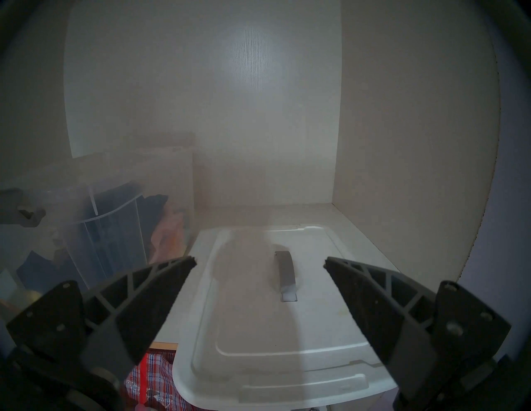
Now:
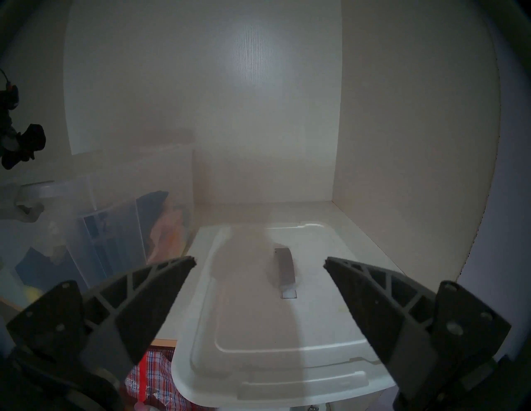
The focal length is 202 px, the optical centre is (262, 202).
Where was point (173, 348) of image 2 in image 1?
[173, 351]
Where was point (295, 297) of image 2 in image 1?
[295, 300]
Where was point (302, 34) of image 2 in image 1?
[301, 37]
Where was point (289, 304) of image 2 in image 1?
[290, 307]
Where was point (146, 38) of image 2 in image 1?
[146, 41]
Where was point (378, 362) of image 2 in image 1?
[378, 364]
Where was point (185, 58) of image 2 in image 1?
[185, 61]
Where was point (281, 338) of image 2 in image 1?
[281, 341]
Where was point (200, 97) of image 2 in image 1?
[200, 99]
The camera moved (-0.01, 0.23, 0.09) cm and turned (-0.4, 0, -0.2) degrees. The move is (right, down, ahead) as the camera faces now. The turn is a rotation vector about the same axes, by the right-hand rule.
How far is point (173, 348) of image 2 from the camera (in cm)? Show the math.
Match in image 1: (173, 351)
Lens distortion: too large to triangulate
Estimated depth ≈ 23.9 cm
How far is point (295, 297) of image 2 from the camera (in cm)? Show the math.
Match in image 1: (295, 300)
Lens distortion: small
Corrected for the turn = (295, 300) rotated by (0.4, 0, 0.2) degrees = (295, 298)
Parallax in y = 298 - 297 = 1 px, too small to triangulate
Estimated depth ≈ 29.9 cm
